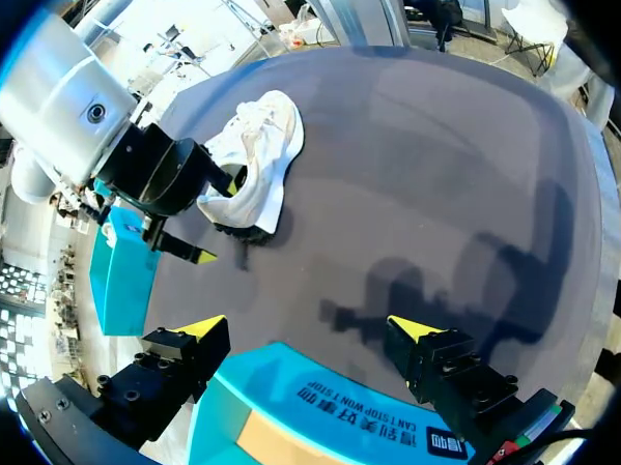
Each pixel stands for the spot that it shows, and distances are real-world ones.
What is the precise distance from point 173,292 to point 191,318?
0.296 feet

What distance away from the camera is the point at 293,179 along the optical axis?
0.351 metres

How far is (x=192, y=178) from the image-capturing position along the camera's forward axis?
0.150 m

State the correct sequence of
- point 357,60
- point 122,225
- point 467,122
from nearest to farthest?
point 467,122
point 357,60
point 122,225

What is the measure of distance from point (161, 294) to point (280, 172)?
0.425 metres

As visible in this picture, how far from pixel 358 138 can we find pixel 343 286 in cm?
22.7

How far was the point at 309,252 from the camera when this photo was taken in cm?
30.9

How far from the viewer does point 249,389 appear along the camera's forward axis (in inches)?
6.21

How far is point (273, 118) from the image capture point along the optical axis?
319 mm

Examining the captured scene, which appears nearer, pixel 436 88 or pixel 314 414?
pixel 314 414

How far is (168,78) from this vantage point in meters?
2.923

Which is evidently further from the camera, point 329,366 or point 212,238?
point 212,238

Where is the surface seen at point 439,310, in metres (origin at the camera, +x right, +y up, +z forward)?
(0.156, -0.093, 0.221)

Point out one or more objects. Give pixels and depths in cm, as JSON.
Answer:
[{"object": "shoe", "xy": [258, 165], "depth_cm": 29.3}]

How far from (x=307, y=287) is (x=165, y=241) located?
193 millimetres

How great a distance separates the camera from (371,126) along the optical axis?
31.7 centimetres

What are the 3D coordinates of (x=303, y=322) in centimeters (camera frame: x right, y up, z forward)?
(-1.0, -12.5, 28.7)

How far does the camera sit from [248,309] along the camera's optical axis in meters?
0.328
